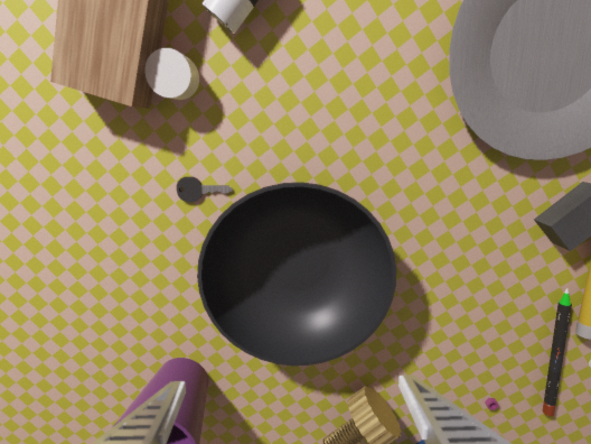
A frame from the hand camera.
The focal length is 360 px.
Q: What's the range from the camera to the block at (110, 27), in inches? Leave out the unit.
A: 8.9
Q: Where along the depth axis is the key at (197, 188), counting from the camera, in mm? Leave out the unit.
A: 282
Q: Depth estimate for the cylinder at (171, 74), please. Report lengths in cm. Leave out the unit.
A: 24.2
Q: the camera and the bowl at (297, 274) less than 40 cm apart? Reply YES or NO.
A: YES.
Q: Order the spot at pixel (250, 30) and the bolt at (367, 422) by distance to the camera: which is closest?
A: spot at pixel (250, 30)
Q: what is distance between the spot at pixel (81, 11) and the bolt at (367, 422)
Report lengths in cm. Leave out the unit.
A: 36.2
